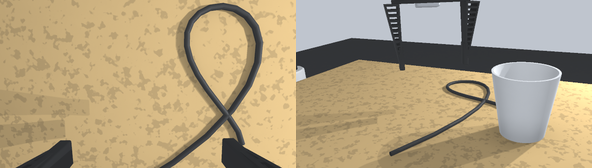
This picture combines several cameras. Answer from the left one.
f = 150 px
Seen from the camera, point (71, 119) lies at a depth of 175 mm.
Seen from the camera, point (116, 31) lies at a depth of 159 mm.
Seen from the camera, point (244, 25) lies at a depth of 155 mm.
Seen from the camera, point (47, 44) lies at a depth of 163 mm.
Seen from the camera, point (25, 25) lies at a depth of 160 mm.
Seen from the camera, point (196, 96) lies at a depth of 167 mm.
